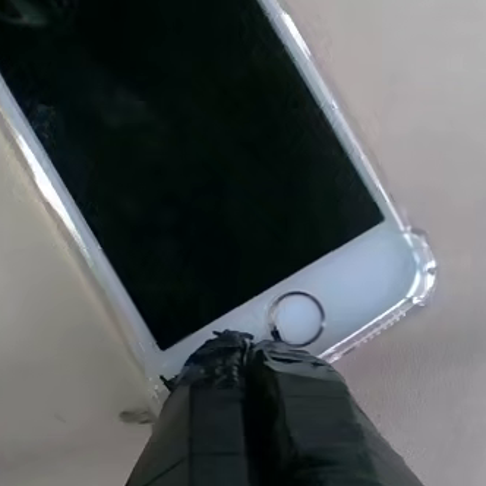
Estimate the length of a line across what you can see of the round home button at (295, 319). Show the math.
Physical size ~ 1.1 cm
Edges: (268, 319), (324, 319)
Size in pixels = 324 - 268 = 56 px
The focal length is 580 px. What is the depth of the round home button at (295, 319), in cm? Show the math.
Distance from the camera = focal length * physical size / size in pixels = 580 * 1.1 / 56 = 11.4 cm
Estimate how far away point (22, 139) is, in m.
0.100
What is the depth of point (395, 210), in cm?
11.2
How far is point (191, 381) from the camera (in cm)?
8.0
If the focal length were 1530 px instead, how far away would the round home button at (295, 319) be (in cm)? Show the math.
Distance from the camera = focal length * physical size / size in pixels = 1530 * 1.1 / 56 = 30.1 cm
